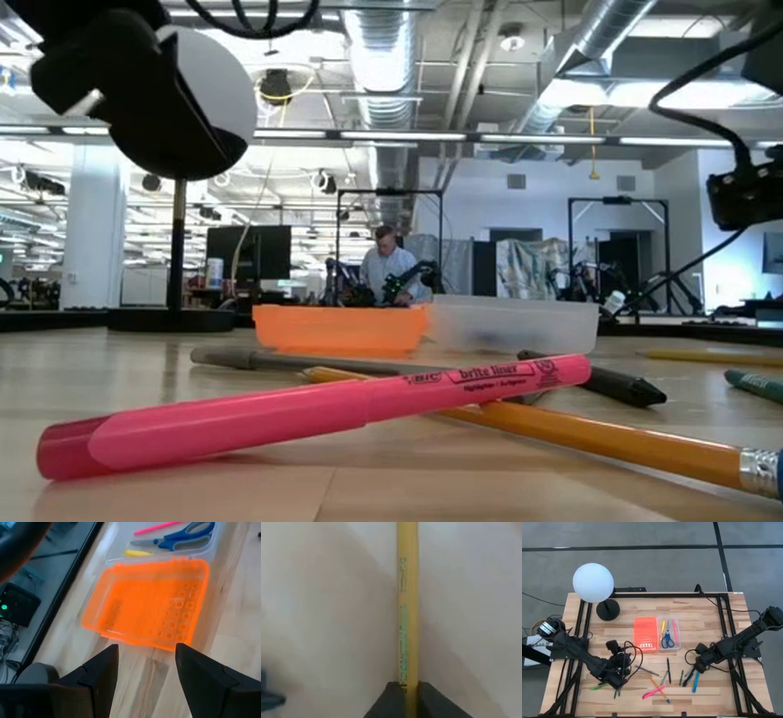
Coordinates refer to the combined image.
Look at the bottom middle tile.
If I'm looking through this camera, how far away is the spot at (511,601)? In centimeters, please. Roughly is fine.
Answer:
10
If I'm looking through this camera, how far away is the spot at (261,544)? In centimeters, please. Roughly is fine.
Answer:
10
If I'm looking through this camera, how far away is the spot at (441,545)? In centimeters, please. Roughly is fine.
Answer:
10
